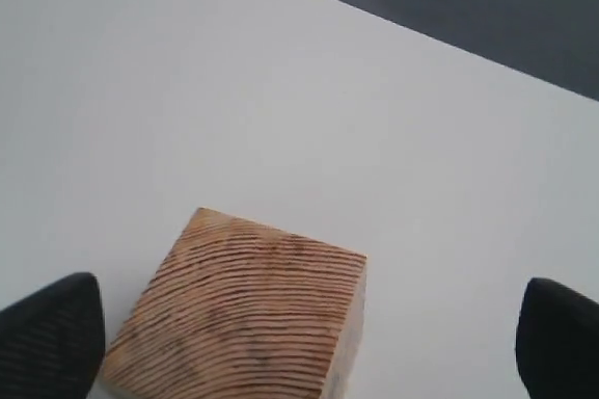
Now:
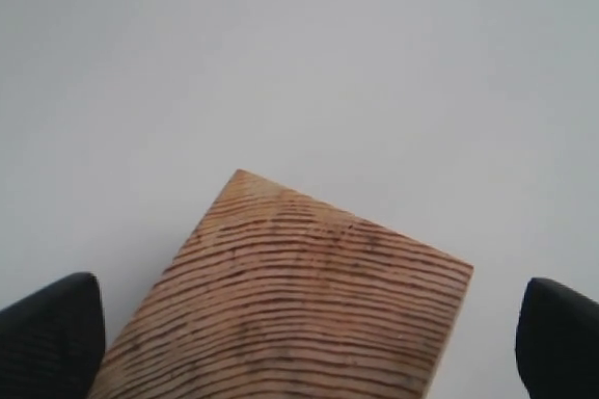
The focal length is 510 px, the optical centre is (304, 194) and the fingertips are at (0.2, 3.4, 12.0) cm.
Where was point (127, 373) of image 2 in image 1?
[129, 354]
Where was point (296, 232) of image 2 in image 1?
[245, 246]
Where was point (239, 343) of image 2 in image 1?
[211, 323]
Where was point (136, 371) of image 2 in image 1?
[136, 351]
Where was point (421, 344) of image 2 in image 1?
[336, 307]
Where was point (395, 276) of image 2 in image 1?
[315, 268]
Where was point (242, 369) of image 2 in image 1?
[215, 339]
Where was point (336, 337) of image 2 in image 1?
[279, 310]
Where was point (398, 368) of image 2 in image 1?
[321, 324]
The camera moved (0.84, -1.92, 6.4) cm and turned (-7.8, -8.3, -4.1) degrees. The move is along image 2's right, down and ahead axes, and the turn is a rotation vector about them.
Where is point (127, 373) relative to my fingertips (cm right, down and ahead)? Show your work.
Match in image 1: (129, 354)
Lens distortion: small
With the camera's turn undone = (129, 354) rotated by (7.8, 8.3, 4.1) degrees = (204, 266)
Shift in y = 266 - 373 = -107 px
Pixels from centre = 266 - 194 = 72 px
Depth = (focal length × move down - pixels from centre × move ahead) / shift = (510 × (-1.92) - 72 × 6.4) / (-107) = (-979.2 - 460.8) / (-107) = -1440 / (-107) = 13.5 cm
Right of the camera = (x - centre x) × depth / focal length = (127 - 304) × 13.5 / 510 = -4.7 cm
Down from the camera = (y - centre y) × depth / focal length = (373 - 194) × 13.5 / 510 = 4.7 cm
From the fingertips = (right, down, depth) - fingertips = (-4.7, 4.7, 13.5) - (0.2, 3.4, 12.0) = (-4.9, 1.3, 1.5) cm
Is that point where the fingertips would close? no
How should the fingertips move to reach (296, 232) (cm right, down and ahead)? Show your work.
Match in image 1: (245, 246)
Lens distortion: small
With the camera's turn undone = (245, 246) rotated by (7.8, 8.3, 4.1) degrees = (318, 175)
Shift in y = 175 - 232 = -57 px
Pixels from centre = 175 - 194 = -19 px
Depth = (focal length × move down - pixels from centre × move ahead) / shift = (510 × (-1.92) - (-19) × 6.4) / (-57) = (-979.2 - (-121.6)) / (-57) = -857.6 / (-57) = 15.0 cm
Right of the camera = (x - centre x) × depth / focal length = (296 - 304) × 15.0 / 510 = -0.2 cm
Down from the camera = (y - centre y) × depth / focal length = (232 - 194) × 15.0 / 510 = 1.1 cm
From the fingertips = (right, down, depth) - fingertips = (-0.2, 1.1, 15.0) - (0.2, 3.4, 12.0) = (-0.4, -2.3, 3.0) cm
Is that point where the fingertips would close? no
